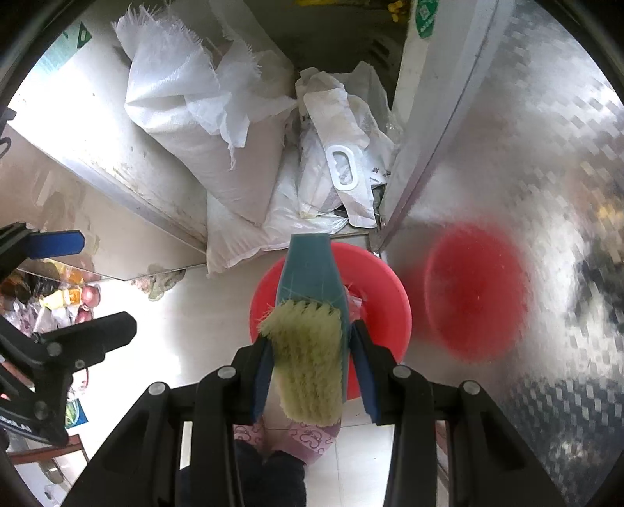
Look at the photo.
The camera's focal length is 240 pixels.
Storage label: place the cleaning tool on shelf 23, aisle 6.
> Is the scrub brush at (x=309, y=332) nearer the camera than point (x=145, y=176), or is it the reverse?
the scrub brush at (x=309, y=332)
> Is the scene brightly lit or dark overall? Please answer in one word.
Bright
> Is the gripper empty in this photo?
No, the gripper is holding an object between its jaws.
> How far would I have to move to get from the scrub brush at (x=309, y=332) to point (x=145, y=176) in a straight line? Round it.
33 cm
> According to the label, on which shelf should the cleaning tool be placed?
The cleaning tool should be placed on shelf 23.
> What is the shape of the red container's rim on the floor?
Round, roughly circular
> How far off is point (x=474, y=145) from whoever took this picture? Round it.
12 cm
